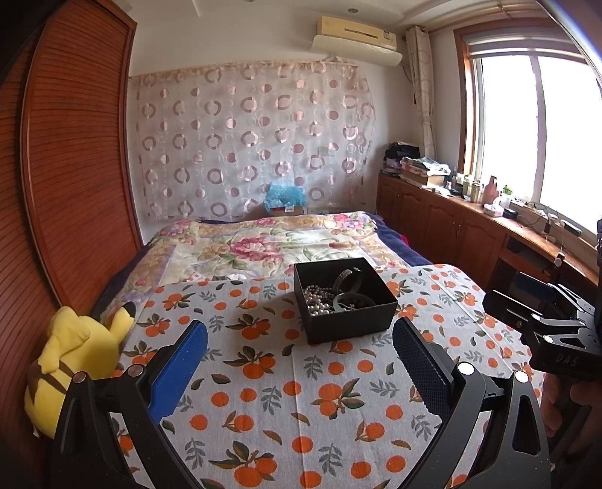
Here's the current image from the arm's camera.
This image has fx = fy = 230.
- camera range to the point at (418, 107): 166.5 cm
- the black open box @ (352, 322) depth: 29.3 cm
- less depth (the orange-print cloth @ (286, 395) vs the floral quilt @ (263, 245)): the orange-print cloth
